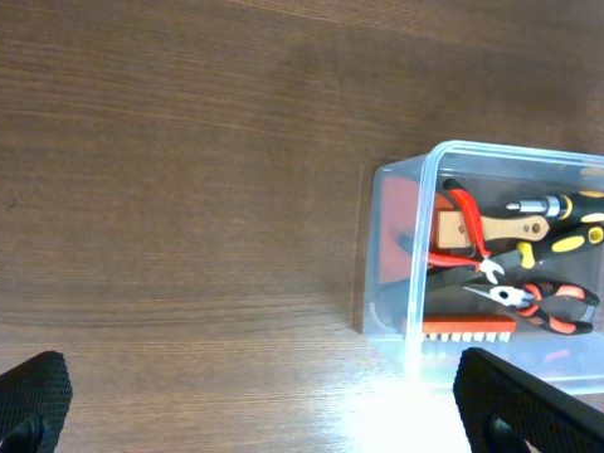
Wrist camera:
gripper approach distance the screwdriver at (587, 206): 30.0 cm.
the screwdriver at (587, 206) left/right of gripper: Right.
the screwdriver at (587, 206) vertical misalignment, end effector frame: 8.6 cm down.
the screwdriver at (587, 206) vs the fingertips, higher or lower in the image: Higher.
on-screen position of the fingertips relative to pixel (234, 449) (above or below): Above.
